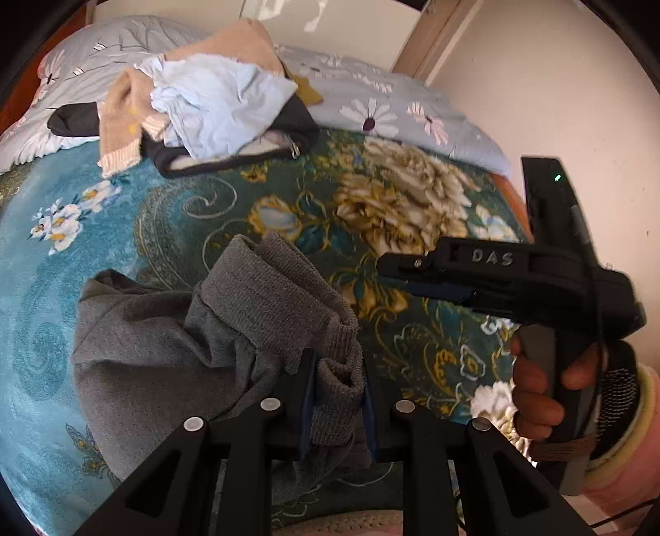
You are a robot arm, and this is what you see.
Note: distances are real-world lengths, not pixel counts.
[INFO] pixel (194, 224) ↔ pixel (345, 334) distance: 10.9 inches
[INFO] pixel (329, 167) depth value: 16.4 inches
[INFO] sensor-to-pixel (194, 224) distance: 11.5 inches
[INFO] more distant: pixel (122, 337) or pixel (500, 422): pixel (500, 422)
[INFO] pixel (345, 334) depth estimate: 4.8 inches
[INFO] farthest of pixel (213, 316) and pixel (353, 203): pixel (353, 203)
